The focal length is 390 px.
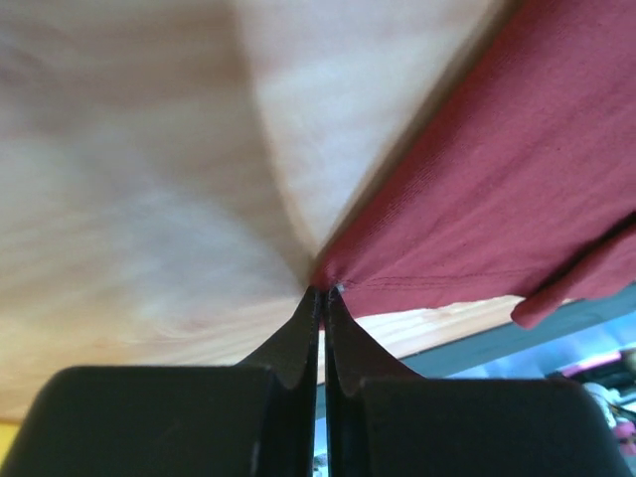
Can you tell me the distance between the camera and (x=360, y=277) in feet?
0.465

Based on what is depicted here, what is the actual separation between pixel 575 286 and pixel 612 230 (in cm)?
4.9

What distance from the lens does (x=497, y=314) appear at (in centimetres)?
26.9

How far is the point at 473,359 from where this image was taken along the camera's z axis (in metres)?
0.365

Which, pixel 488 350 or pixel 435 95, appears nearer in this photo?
pixel 435 95

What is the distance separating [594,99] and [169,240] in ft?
0.374

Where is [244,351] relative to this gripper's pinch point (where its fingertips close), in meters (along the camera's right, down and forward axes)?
(-0.037, 0.032, 0.034)

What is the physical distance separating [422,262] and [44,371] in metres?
0.146

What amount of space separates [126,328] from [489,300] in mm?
194

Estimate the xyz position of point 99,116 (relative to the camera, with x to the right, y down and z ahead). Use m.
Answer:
(-0.039, -0.021, 0.066)

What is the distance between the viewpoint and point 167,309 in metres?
0.129

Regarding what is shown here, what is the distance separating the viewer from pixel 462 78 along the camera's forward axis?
83 mm

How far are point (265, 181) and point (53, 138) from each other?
4.2 centimetres

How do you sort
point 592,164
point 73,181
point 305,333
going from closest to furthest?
1. point 73,181
2. point 305,333
3. point 592,164

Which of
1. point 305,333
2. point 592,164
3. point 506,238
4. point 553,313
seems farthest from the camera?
point 553,313

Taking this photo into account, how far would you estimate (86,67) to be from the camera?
5.9cm

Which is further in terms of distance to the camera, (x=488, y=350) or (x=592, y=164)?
(x=488, y=350)

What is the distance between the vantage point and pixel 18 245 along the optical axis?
0.279 feet

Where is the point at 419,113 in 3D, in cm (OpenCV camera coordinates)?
(2.2, -2.9, 8.8)

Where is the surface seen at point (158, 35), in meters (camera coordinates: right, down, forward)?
(-0.025, -0.031, 0.058)

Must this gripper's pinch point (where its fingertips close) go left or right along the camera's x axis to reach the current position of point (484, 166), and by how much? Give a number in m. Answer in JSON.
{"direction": "right", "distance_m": 0.045}

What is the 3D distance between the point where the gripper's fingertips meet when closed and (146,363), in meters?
0.080

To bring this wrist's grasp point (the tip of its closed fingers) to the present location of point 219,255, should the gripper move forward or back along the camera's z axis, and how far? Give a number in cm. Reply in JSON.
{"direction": "back", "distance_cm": 3.8}

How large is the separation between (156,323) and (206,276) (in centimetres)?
3.2

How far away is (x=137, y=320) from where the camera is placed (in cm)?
12.8

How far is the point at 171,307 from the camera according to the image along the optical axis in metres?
0.128

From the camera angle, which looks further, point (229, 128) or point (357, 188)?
point (357, 188)
